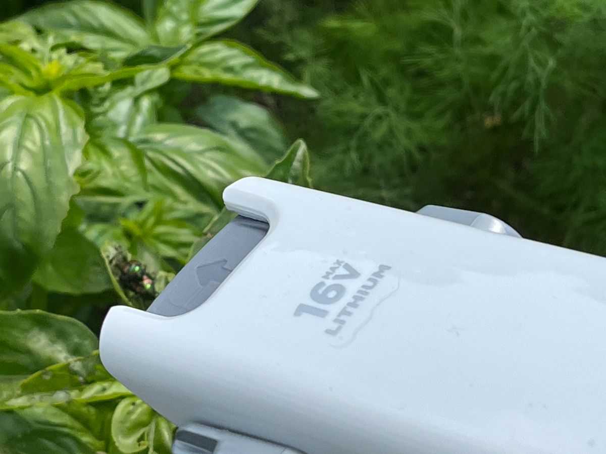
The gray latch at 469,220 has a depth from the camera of 27.2 cm.
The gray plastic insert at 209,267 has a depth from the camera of 24.5 cm.
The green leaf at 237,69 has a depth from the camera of 39.0 cm.
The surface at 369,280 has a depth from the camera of 22.8 cm.
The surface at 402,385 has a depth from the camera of 20.6 cm.
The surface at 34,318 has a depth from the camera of 30.0 cm.
